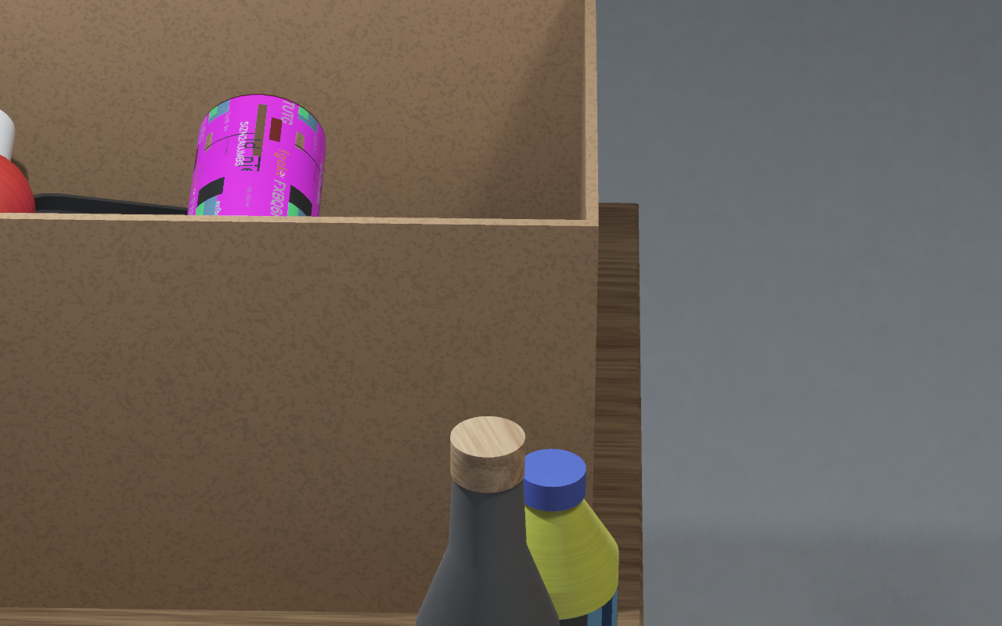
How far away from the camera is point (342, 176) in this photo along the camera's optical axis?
5.658 ft

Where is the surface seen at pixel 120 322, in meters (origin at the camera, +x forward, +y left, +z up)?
(1.432, 0.177, -0.005)

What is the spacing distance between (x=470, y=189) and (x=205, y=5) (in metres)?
0.183

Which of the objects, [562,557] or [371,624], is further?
[371,624]

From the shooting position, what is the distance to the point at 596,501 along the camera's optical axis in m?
1.598

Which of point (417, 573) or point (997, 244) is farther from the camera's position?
point (997, 244)

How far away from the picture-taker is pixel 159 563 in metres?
1.503

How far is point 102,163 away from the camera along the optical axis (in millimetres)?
1724

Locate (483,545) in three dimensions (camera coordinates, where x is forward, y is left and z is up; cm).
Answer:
(123.9, 0.7, -9.3)

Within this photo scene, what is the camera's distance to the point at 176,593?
151.2 cm

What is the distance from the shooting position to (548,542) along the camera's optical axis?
1.354m

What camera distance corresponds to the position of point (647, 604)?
2.818 m

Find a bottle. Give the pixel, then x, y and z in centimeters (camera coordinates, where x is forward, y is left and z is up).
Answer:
(570,540), at (135.5, -3.1, -10.0)

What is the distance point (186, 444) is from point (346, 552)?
9.7 centimetres

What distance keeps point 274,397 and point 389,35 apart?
0.986 feet

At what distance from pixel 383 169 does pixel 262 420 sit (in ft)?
0.978

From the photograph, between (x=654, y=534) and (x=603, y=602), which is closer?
(x=603, y=602)

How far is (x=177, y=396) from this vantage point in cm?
145.2
